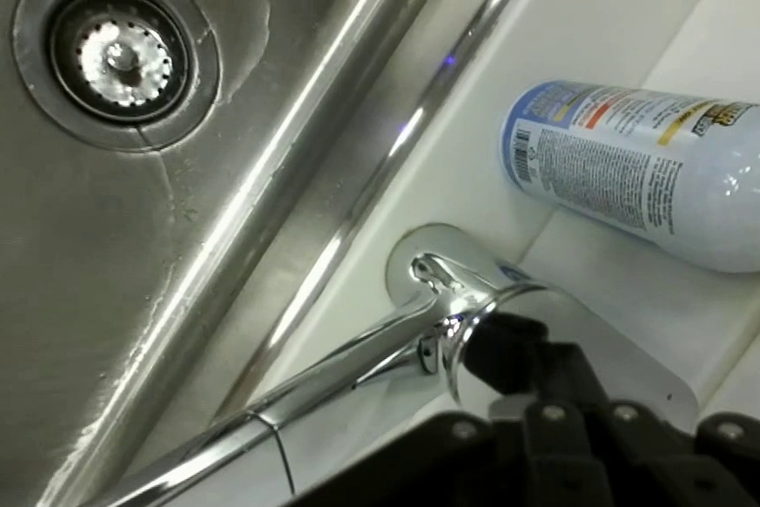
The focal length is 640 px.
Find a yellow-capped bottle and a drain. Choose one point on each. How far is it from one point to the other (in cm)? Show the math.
Yellow-capped bottle: at (709, 172), depth ≈ 23.0 cm
Drain: at (117, 46), depth ≈ 38.8 cm
Difference across the image ≈ 31.2 cm
Depth difference = 38.8 - 23.0 = 15.8 cm
Total distance = sqrt(difference across the image^2 + depth difference^2) = sqrt(31.2^2 + 15.8^2) = 35.0 cm
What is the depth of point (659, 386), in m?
0.221
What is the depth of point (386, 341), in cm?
27.4
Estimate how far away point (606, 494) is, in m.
0.095
